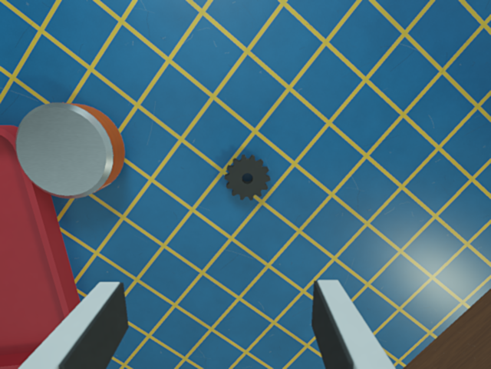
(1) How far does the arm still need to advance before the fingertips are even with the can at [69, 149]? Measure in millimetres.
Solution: 151
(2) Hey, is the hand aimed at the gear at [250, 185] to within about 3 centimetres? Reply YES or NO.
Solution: YES
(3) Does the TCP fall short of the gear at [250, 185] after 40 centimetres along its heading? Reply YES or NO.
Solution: NO
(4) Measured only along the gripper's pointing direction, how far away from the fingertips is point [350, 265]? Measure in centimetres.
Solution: 18.8
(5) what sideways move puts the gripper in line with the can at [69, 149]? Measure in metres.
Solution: 0.142 to the left
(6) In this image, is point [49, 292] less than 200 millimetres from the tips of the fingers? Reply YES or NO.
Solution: NO
